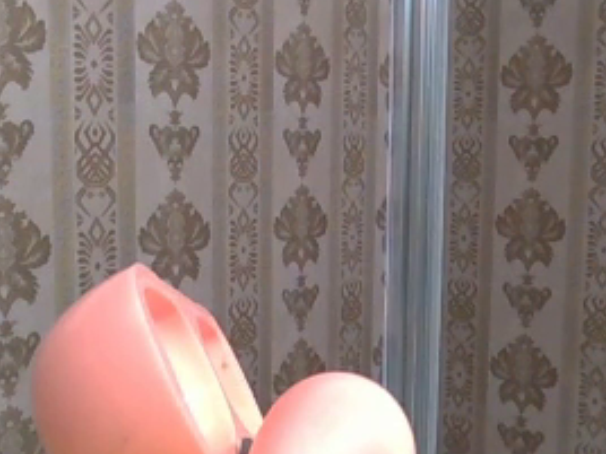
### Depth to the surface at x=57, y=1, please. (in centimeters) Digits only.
57.2

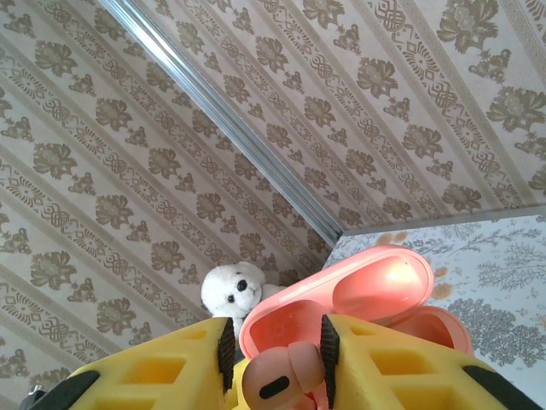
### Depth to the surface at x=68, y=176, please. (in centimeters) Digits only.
60.4

